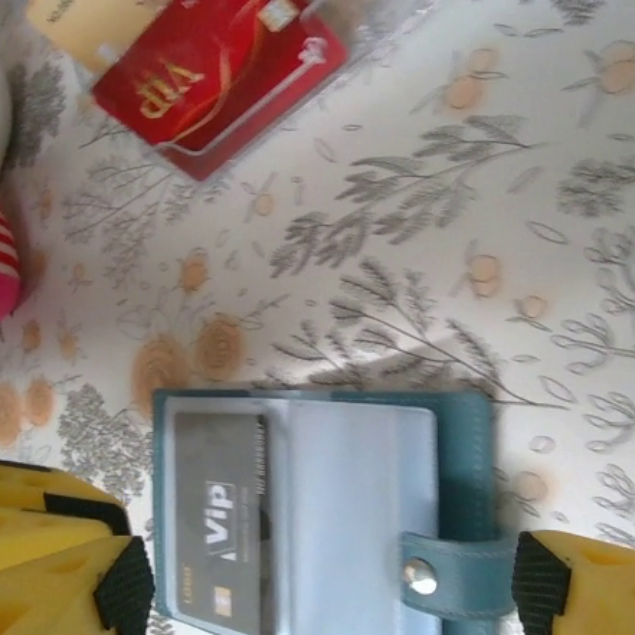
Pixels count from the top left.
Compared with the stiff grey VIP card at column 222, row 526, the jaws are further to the right in the image.
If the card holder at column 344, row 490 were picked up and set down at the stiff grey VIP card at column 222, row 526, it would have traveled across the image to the left.
